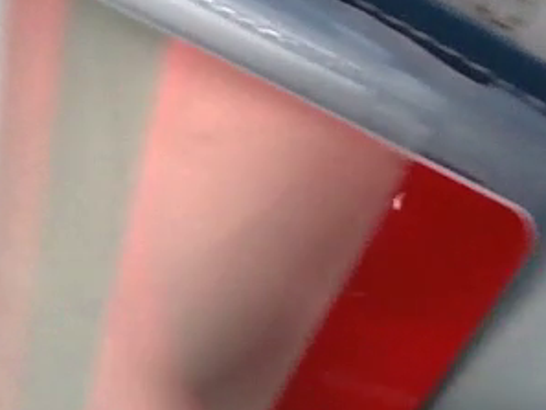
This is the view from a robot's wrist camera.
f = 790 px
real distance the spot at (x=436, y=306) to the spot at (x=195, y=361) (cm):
3
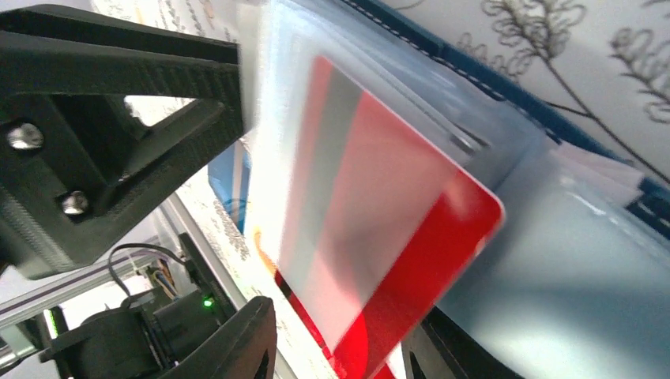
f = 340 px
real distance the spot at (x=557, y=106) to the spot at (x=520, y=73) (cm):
1
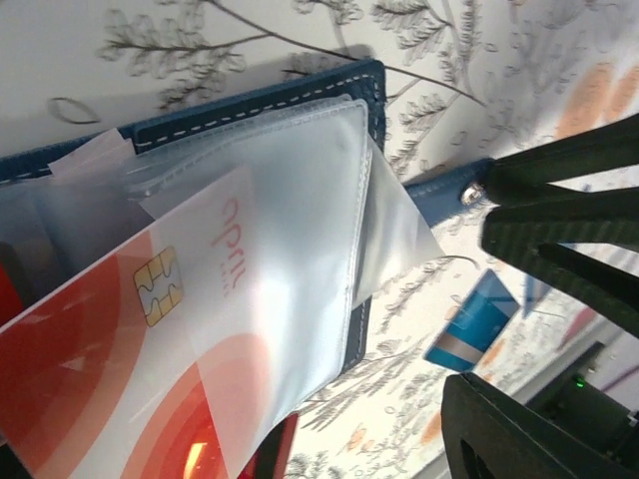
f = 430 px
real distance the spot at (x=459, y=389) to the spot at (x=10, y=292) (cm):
8
